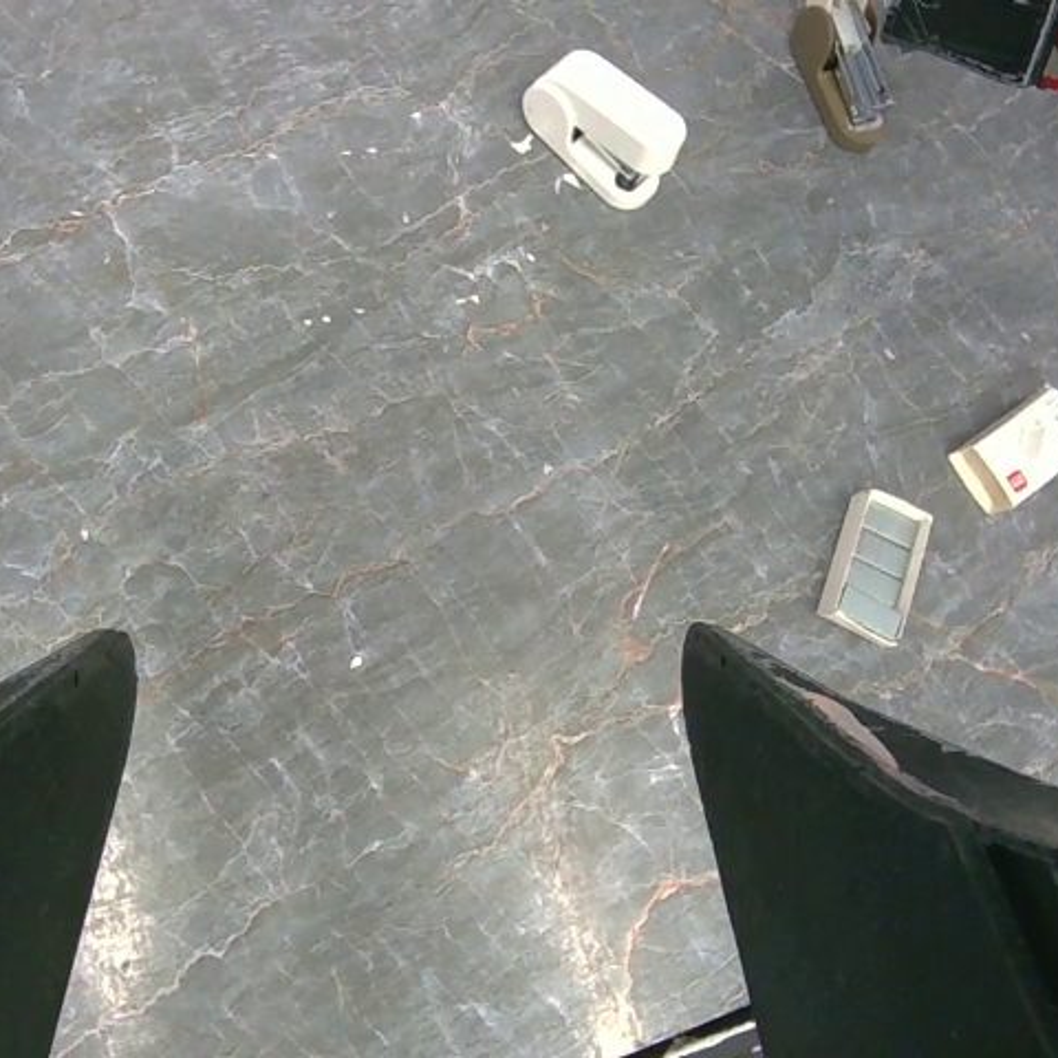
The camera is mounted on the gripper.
Give an estimate of the distance between the small box @ (1034, 441) and the cream-white mini stapler @ (611, 131).
Options: 434 mm | 220 mm
220 mm
Would the cream-white mini stapler @ (611, 131) go between two walls 68 mm apart?
Options: No | Yes
Yes
What's the depth to the cream-white mini stapler @ (611, 131)?
Options: 209 mm | 66 mm | 374 mm | 117 mm
374 mm
what length is the cream-white mini stapler @ (611, 131)
Options: 60 mm | 132 mm | 289 mm
60 mm
